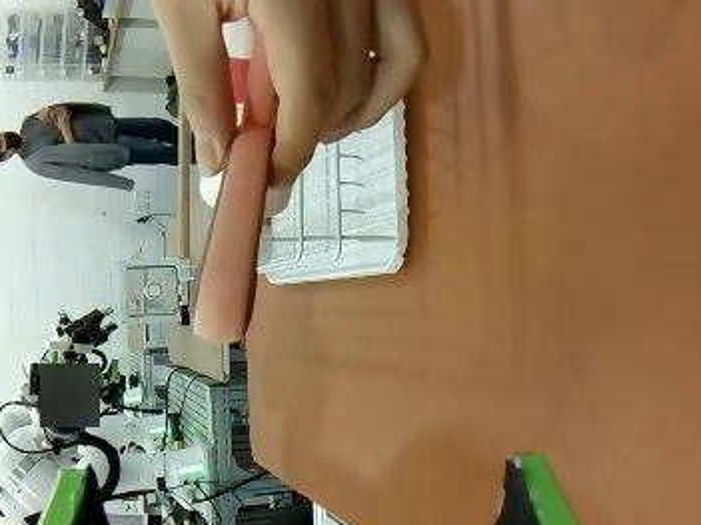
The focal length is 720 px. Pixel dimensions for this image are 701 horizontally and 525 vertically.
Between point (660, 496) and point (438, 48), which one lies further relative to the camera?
point (438, 48)

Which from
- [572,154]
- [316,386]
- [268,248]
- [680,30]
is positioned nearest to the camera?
[680,30]

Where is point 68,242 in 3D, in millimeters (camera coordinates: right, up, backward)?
(-2083, 164, -5088)

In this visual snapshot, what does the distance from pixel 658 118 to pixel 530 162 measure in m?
0.122

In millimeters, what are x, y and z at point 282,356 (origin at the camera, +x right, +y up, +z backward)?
(-93, -129, -988)

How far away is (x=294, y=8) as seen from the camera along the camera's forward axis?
269 millimetres

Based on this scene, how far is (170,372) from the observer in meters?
2.778

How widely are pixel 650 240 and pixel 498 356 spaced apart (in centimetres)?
17.2

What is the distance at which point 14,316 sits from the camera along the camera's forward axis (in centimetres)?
482.4

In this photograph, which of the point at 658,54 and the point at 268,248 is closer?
the point at 658,54

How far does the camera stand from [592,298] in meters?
0.428

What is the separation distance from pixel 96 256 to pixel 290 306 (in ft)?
15.186

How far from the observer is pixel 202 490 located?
203.3 centimetres

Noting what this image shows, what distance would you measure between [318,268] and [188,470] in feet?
4.752

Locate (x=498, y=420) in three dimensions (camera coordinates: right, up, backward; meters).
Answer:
(0.110, -0.115, -0.518)

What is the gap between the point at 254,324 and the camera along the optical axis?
3.661 feet

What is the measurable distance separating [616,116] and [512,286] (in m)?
0.151

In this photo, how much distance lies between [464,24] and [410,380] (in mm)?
312

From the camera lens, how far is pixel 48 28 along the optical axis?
5055 millimetres

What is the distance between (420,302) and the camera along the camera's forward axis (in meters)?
0.630

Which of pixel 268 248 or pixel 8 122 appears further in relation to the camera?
pixel 8 122

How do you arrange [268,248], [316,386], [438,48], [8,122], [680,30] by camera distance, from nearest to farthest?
1. [680,30]
2. [438,48]
3. [316,386]
4. [268,248]
5. [8,122]

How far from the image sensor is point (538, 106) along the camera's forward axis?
47.4cm
